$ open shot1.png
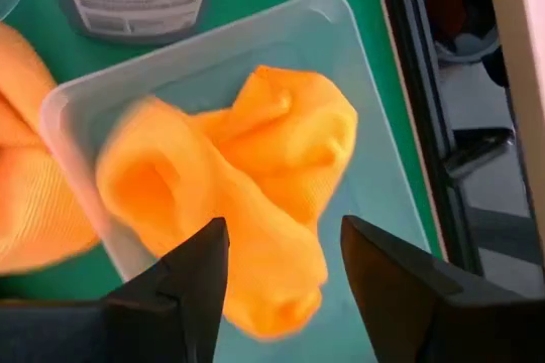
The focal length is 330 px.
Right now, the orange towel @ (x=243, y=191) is 5.8 centimetres from the gripper tips.
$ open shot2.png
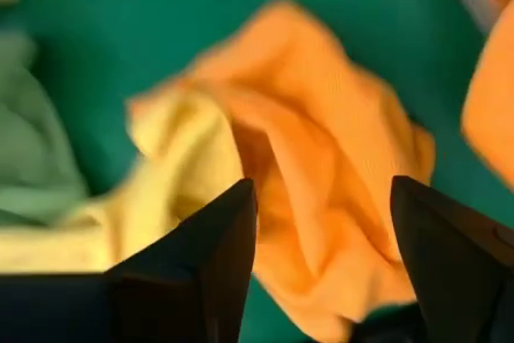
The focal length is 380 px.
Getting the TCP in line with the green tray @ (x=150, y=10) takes 10.2 centimetres to the left and 4.7 centimetres up.
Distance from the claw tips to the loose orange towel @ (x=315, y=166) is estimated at 9.8 centimetres.
